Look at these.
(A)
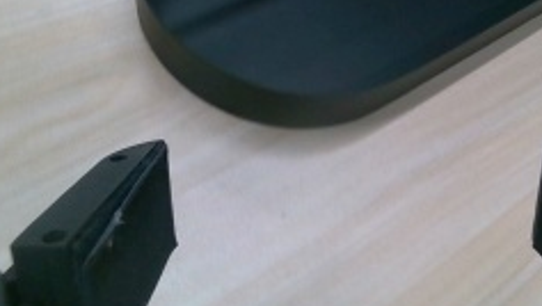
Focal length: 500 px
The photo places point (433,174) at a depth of 22.5 cm.
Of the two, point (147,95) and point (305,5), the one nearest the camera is point (147,95).
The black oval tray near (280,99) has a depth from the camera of 20.2 cm.
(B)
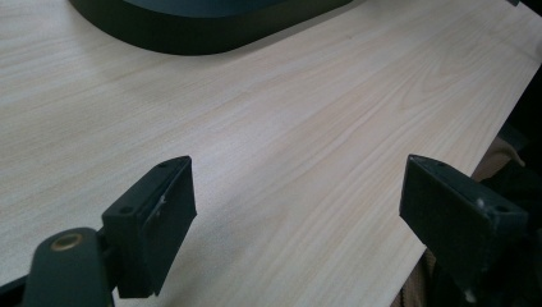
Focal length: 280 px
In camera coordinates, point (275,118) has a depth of 18.1 cm.
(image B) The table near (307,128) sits 18.4 cm from the camera.
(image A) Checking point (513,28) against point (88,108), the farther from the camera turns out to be point (513,28).
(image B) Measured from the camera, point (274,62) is 20.5 cm away.
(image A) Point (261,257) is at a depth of 19.9 cm.
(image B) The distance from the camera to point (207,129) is 16.2 cm.
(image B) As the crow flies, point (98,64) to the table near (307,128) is 13.2 cm.
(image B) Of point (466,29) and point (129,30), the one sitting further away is point (466,29).
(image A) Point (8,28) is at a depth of 22.6 cm.
